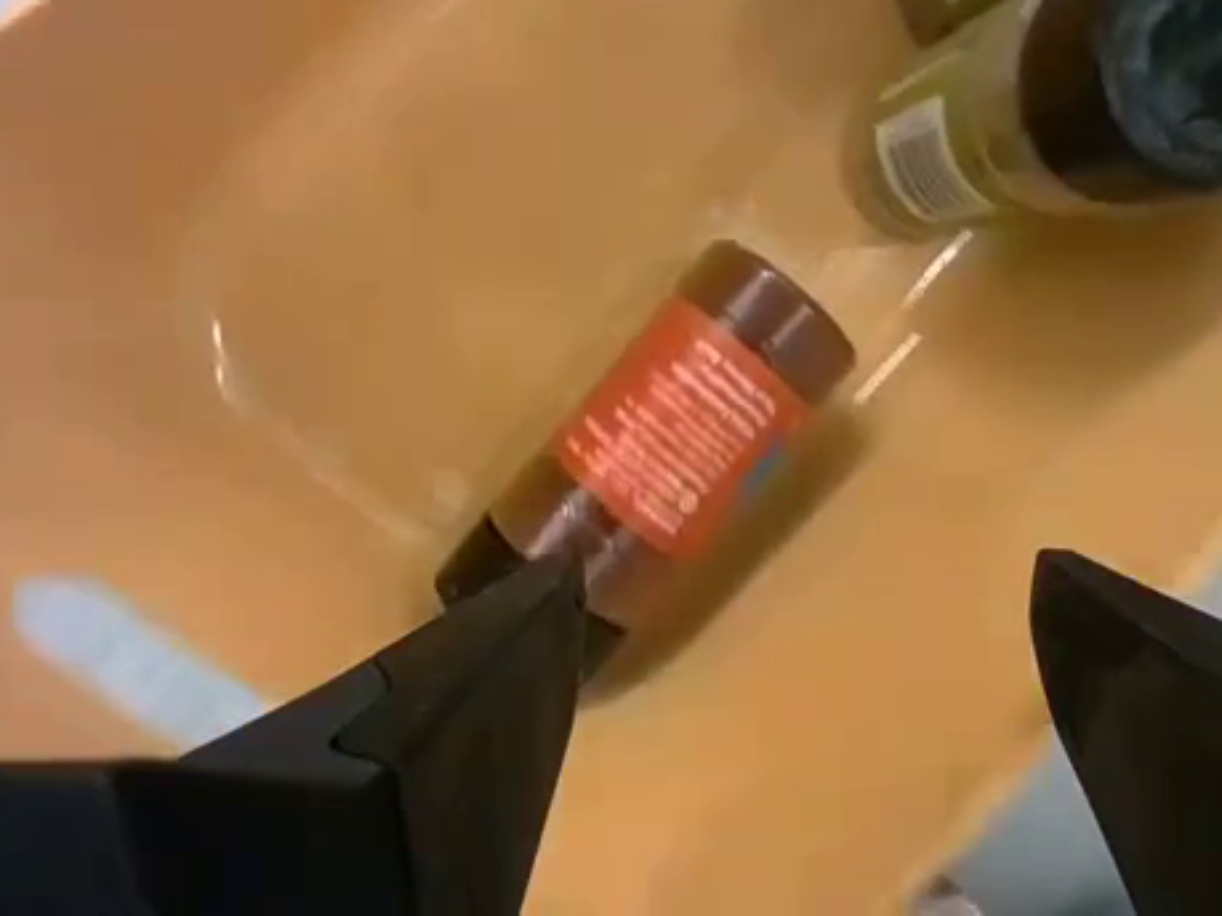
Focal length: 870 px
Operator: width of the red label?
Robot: ~3.7 centimetres
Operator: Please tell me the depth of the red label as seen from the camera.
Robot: ~18.4 centimetres
